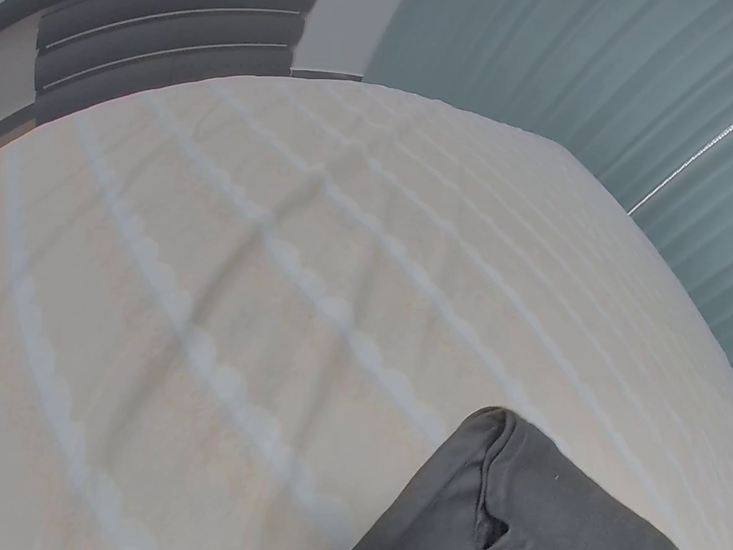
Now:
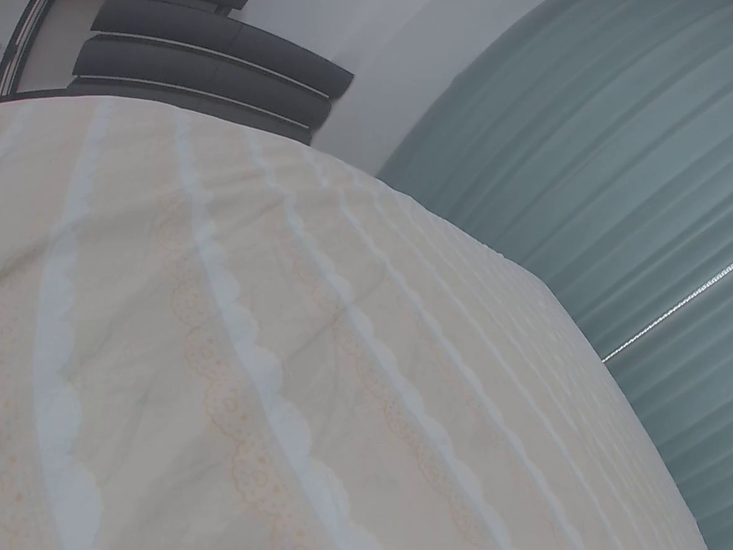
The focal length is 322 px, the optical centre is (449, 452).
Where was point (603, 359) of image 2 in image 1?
[630, 211]
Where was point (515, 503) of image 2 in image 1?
[565, 291]
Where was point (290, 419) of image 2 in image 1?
[465, 247]
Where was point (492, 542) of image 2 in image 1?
[556, 303]
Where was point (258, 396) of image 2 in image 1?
[450, 238]
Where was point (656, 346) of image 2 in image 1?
[679, 197]
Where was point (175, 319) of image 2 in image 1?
[402, 209]
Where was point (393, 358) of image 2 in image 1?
[489, 220]
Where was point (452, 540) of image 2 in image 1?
[538, 298]
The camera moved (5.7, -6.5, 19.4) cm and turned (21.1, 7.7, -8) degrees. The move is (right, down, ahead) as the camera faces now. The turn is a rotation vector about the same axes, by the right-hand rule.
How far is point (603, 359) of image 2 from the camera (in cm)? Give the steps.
Same point in image 1: (630, 211)
Lens distortion: too large to triangulate
Depth ≈ 122.1 cm
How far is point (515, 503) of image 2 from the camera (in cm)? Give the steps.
Same point in image 1: (565, 291)
Lens distortion: too large to triangulate
Depth ≈ 19.7 cm
